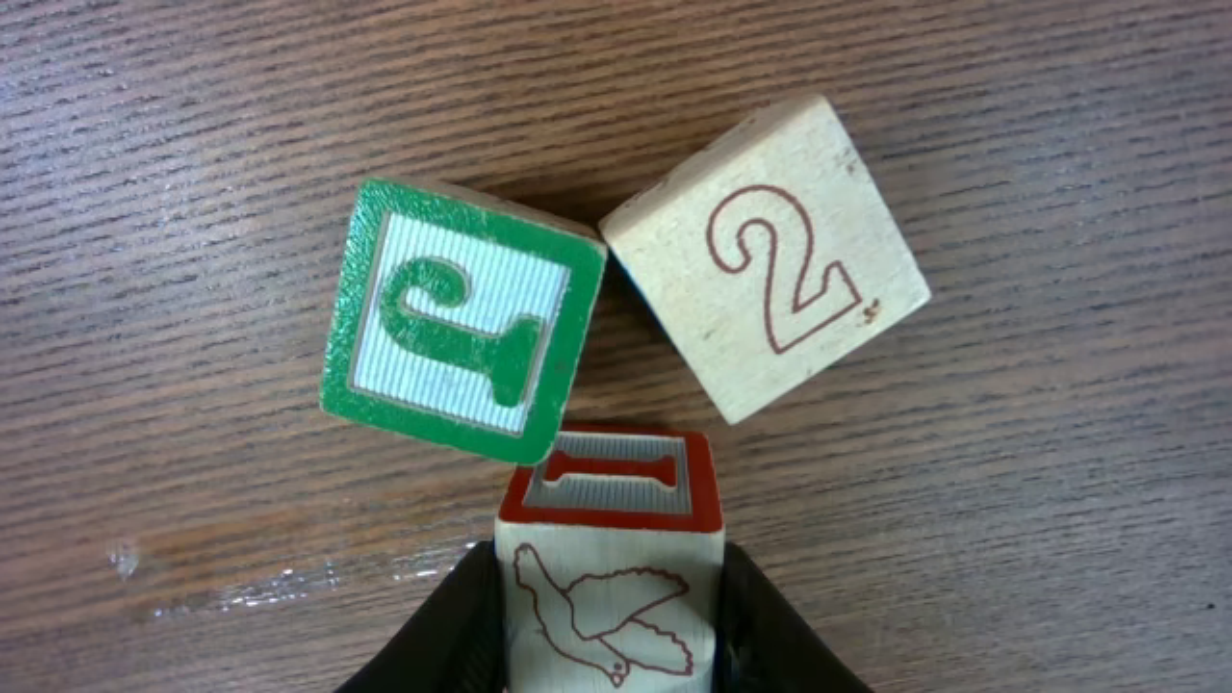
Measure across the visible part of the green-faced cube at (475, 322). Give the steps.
Physical size ≈ 2.9 cm
Opposite edges: (340, 287), (580, 350)
Size in the image = √((580 - 340)² + (350 - 287)²) = 248 px
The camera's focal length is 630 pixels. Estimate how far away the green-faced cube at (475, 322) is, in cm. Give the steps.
Depth = focal length × physical size / size in the image = 630 × 2.9 / 248 = 7.4 cm
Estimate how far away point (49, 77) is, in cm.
9.4
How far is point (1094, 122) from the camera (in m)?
0.10
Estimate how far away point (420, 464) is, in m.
0.11
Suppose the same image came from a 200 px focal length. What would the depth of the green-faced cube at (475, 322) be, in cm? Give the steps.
Depth = focal length × physical size / size in the image = 200 × 2.9 / 248 = 2.3 cm
